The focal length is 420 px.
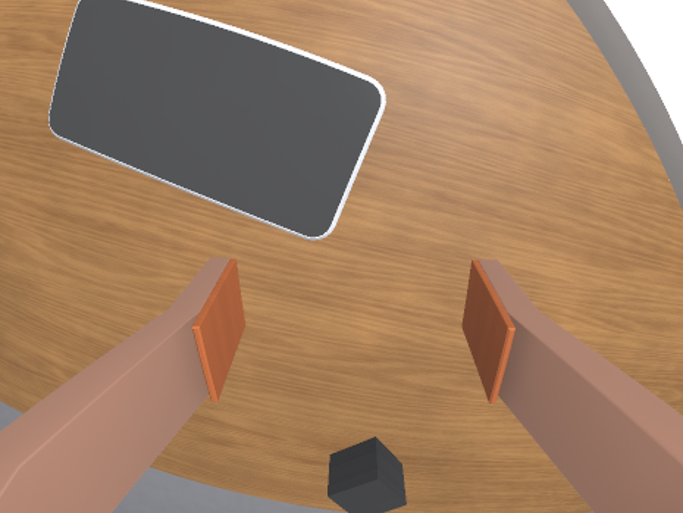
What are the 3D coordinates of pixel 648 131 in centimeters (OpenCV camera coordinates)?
(15.2, -5.9, 16.1)

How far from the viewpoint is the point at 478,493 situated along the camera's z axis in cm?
26.5

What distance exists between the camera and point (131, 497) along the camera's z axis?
4.529 feet

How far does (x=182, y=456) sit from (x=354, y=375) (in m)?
0.146

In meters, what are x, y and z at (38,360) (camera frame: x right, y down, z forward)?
(-0.211, 0.077, 0.234)

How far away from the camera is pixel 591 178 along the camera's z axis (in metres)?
0.174

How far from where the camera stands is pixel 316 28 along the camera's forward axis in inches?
6.08

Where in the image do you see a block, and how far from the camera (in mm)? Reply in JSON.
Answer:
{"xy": [366, 479], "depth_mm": 213}

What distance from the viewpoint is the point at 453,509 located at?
0.273m

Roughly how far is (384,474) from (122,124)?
0.227m

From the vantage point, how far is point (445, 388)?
0.223 metres

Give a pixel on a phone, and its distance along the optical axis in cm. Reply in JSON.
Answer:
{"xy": [215, 110], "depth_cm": 16.2}

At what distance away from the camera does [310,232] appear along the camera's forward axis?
0.181m

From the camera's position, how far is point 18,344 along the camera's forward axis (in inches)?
9.09

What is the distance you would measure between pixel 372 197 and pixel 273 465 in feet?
0.624

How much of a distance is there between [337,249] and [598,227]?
132 millimetres
